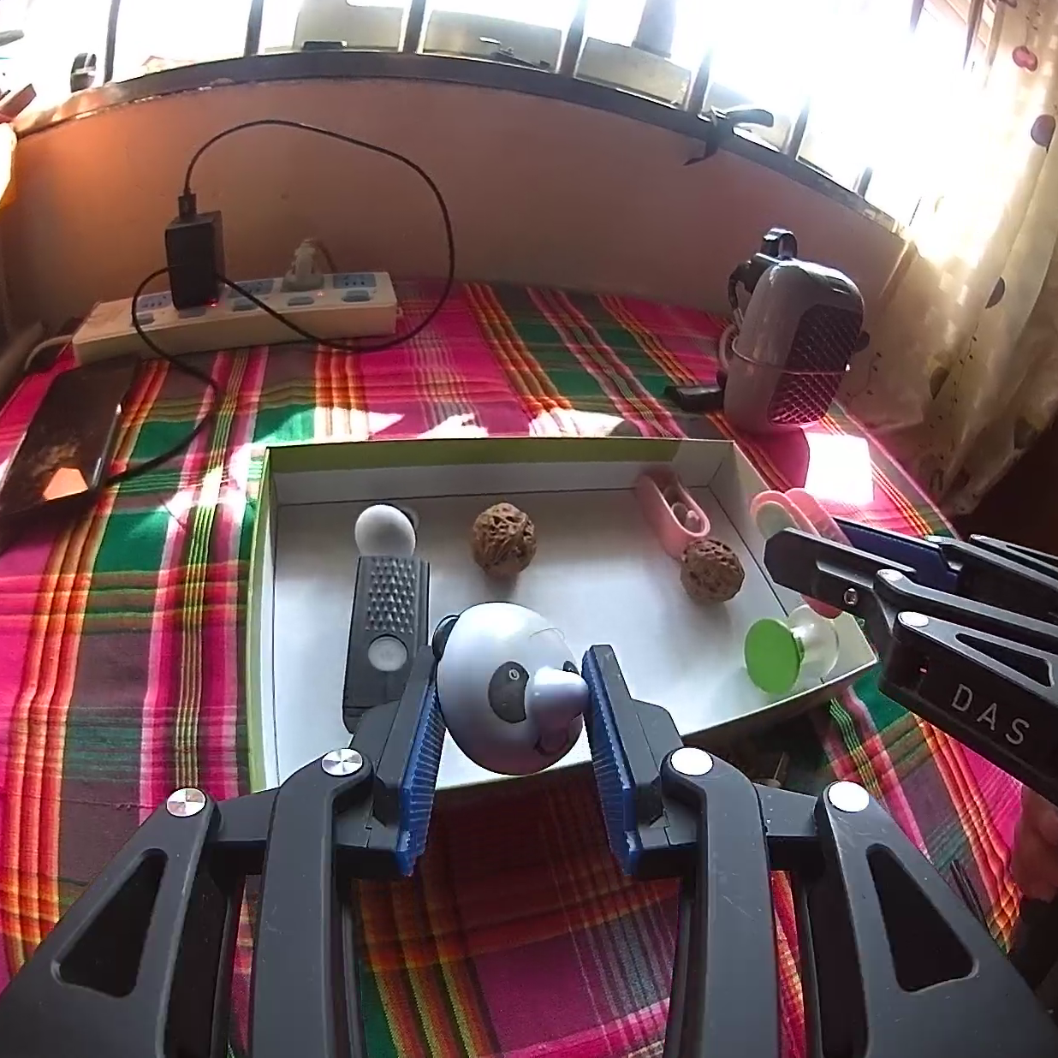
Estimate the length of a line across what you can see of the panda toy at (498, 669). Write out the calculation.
Real span ≈ 3.9 cm
Endpoints: (470, 607), (545, 768)
Span in pixels = √((545 - 470)² + (768 - 607)²) = 178 px
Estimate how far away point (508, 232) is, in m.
0.441
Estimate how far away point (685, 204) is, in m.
0.447
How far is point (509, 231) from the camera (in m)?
0.441
